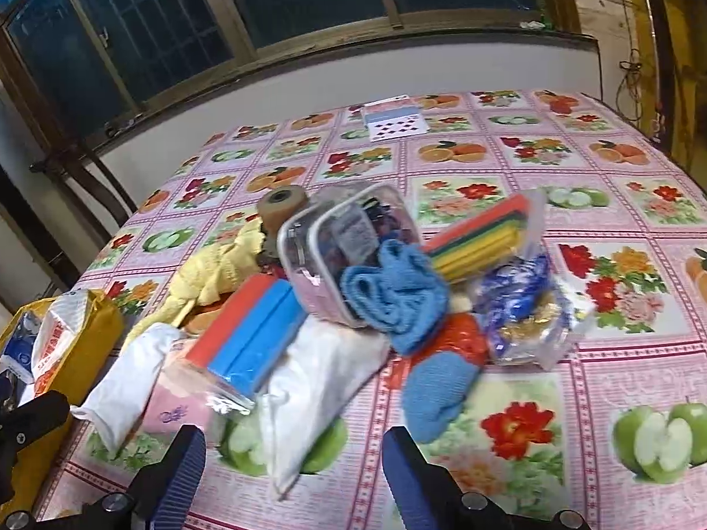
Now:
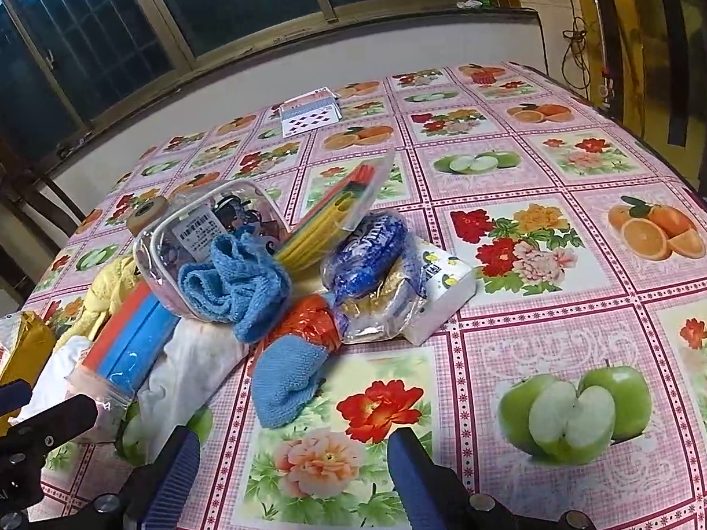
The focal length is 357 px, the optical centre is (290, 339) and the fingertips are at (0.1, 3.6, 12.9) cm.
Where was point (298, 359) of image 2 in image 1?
[457, 376]
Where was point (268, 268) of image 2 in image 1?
[435, 282]
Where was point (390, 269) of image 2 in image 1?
[542, 299]
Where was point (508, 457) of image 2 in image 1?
[619, 476]
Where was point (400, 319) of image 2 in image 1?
[550, 347]
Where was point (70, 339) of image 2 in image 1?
[152, 326]
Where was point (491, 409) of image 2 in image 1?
[607, 433]
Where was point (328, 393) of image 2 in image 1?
[470, 411]
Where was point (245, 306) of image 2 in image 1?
[413, 319]
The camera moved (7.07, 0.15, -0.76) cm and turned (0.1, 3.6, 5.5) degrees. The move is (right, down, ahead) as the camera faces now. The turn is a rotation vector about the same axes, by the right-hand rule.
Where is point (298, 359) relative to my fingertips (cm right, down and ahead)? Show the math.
In image 1: (457, 376)
Lens distortion: too large to triangulate
Depth ≈ 17.6 cm
Right of the camera = (x − centre x) × depth ÷ focal length = (298 − 290) × 17.6 ÷ 357 = 0.4 cm
Down from the camera = (y − centre y) × depth ÷ focal length = (359 − 339) × 17.6 ÷ 357 = 1.0 cm
Offset = (right, down, depth) − fingertips = (0.4, 1.0, 17.6) − (0.1, 3.6, 12.9) = (0.3, -2.6, 4.7) cm
Between the fingers? no
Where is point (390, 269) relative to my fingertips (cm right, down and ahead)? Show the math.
In image 1: (542, 299)
Lens distortion: too large to triangulate
Depth ≈ 16.9 cm
Right of the camera ≈ 4.9 cm
Down from the camera ≈ -3.4 cm
Offset = (right, down, depth) − fingertips = (4.9, -3.4, 16.9) − (0.1, 3.6, 12.9) = (4.8, -7.0, 4.0) cm
Between the fingers? no
